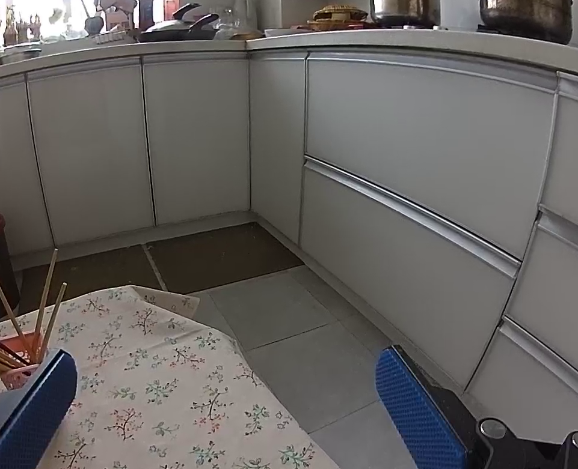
- nearer of the table located at x=174, y=454 and the spot at pixel x=79, y=34: The table located at x=174, y=454
- range to the spot at pixel x=544, y=221: 20.3 inches
- range offset the spot at pixel x=85, y=269 behind the spot at pixel x=119, y=324: 24.5 inches
- distance from camera to the spot at pixel x=334, y=114: 37.6 inches
- the table located at x=174, y=454 → the spot at pixel x=289, y=390 length: 18.4 inches
- camera distance the spot at pixel x=9, y=143 minus the spot at pixel x=289, y=390: 5.2 inches
- 3D dist the spot at pixel x=79, y=34 to the spot at pixel x=119, y=324: 61.2 inches
- the spot at pixel x=334, y=114 to the spot at pixel x=9, y=143 dist: 40.9 inches
